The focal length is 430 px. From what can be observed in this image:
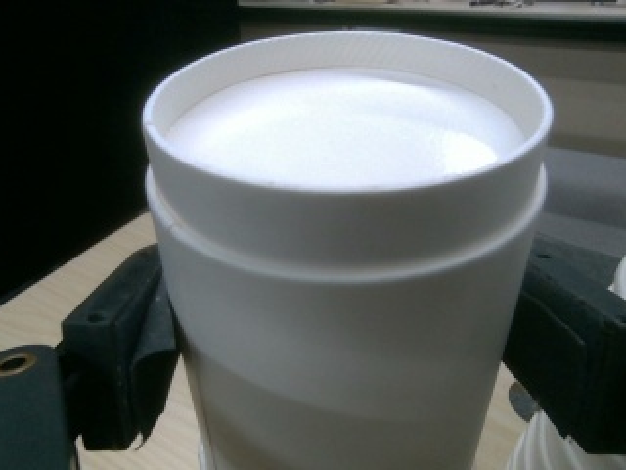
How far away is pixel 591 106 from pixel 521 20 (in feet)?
1.129

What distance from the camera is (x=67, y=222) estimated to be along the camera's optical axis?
2.565 feet

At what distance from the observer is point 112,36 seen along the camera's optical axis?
0.804 m

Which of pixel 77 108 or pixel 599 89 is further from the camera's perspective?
pixel 599 89

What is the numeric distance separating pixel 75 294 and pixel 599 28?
1.447m

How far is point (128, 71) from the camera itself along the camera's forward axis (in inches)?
33.17

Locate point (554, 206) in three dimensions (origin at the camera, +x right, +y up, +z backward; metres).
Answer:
(0.939, 0.110, -1.684)

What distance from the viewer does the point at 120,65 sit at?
828 mm

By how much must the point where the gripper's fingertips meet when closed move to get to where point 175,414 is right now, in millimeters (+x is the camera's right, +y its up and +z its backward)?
(-124, -149, -250)

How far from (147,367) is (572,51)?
1.544 meters

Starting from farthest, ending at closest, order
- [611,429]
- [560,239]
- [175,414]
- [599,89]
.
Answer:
[560,239], [599,89], [175,414], [611,429]

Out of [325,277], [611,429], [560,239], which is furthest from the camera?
[560,239]

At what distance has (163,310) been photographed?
7.5cm

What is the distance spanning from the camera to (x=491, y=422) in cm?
34.8

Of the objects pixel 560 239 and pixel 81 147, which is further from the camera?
pixel 560 239

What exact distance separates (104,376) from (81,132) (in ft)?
2.795

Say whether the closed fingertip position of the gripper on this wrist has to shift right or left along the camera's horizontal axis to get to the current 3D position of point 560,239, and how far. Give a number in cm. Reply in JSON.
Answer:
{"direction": "right", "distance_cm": 86.1}

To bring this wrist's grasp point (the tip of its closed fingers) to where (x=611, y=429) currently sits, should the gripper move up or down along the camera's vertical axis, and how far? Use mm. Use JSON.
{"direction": "down", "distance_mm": 25}

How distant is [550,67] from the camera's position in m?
1.317

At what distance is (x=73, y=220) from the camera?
2.581 ft

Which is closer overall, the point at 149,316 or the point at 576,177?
the point at 149,316

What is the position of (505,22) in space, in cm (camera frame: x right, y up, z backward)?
(57.7, 63.7, -129.0)

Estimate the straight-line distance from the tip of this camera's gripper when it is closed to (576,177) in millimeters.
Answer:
2093

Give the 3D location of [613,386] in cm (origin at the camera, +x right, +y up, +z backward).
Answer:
(4.7, -2.4, -6.9)

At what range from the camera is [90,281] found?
50.7 centimetres

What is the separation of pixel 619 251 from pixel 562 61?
0.657m
